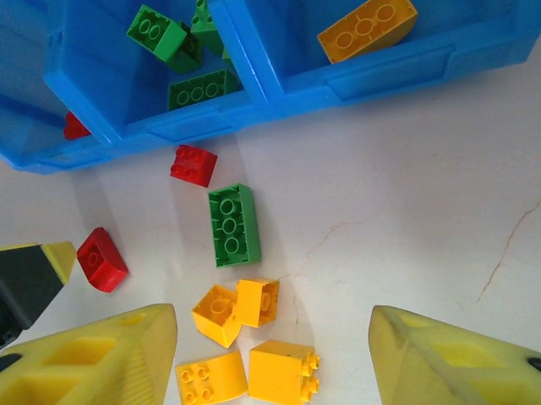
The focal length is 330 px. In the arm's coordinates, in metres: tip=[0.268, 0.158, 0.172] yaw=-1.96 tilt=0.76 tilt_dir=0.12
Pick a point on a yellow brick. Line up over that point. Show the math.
Yellow brick: pixel (282, 367)
Spot straight below the gripper: (366, 286)
Error right in the image ≈ -0.052 m
Error up in the image ≈ -0.053 m
Image right, in the arm's axes = (cos(yaw), sin(yaw)) = (cos(-1.96), sin(-1.96)) = (-0.379, -0.925)
Image up, in the arm's axes = (-sin(yaw), cos(yaw)) = (0.925, -0.379)
Move = error right × image right + error up × image up = -0.052 × (-0.379, -0.925) + (-0.053) × (0.925, -0.379) = (-0.029, 0.068) m
New position = tip + move = (0.268, 0.158) + (-0.029, 0.068) = (0.239, 0.226) m
Length of the move = √((-0.029)² + 0.068²) = 0.074 m
Lined up before the move (within 0.02 m)? 0.074 ≥ 0.02, so no
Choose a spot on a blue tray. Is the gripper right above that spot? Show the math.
Blue tray: pixel (110, 80)
Spot straight below the gripper: (366, 286)
Error right in the image ≈ -0.194 m
Error up in the image ≈ 0.168 m
Image right, in the arm's axes = (cos(yaw), sin(yaw)) = (cos(-1.96), sin(-1.96)) = (-0.379, -0.925)
Image up, in the arm's axes = (-sin(yaw), cos(yaw)) = (0.925, -0.379)
Move = error right × image right + error up × image up = -0.194 × (-0.379, -0.925) + 0.168 × (0.925, -0.379) = (0.229, 0.116) m
New position = tip + move = (0.268, 0.158) + (0.229, 0.116) = (0.497, 0.274) m
Length of the move = √(0.229² + 0.116²) = 0.257 m
Lined up (within 0.02 m)? 0.257 ≥ 0.02, so no
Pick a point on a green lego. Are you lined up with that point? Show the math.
Green lego: pixel (204, 27)
Spot straight below the gripper: (366, 286)
Error right in the image ≈ -0.117 m
Error up in the image ≈ 0.212 m
Image right, in the arm's axes = (cos(yaw), sin(yaw)) = (cos(-1.96), sin(-1.96)) = (-0.379, -0.925)
Image up, in the arm's axes = (-sin(yaw), cos(yaw)) = (0.925, -0.379)
Move = error right × image right + error up × image up = -0.117 × (-0.379, -0.925) + 0.212 × (0.925, -0.379) = (0.240, 0.028) m
New position = tip + move = (0.268, 0.158) + (0.240, 0.028) = (0.508, 0.186) m
Length of the move = √(0.240² + 0.028²) = 0.242 m
Lined up (within 0.02 m)? 0.242 ≥ 0.02, so no
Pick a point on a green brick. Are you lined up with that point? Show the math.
Green brick: pixel (233, 219)
Spot straight below the gripper: (366, 286)
Error right in the image ≈ -0.098 m
Error up in the image ≈ 0.049 m
Image right, in the arm's axes = (cos(yaw), sin(yaw)) = (cos(-1.96), sin(-1.96)) = (-0.379, -0.925)
Image up, in the arm's axes = (-sin(yaw), cos(yaw)) = (0.925, -0.379)
Move = error right × image right + error up × image up = -0.098 × (-0.379, -0.925) + 0.049 × (0.925, -0.379) = (0.082, 0.072) m
New position = tip + move = (0.268, 0.158) + (0.082, 0.072) = (0.350, 0.230) m
Length of the move = √(0.082² + 0.072²) = 0.109 m
Lined up (within 0.02 m)? 0.109 ≥ 0.02, so no
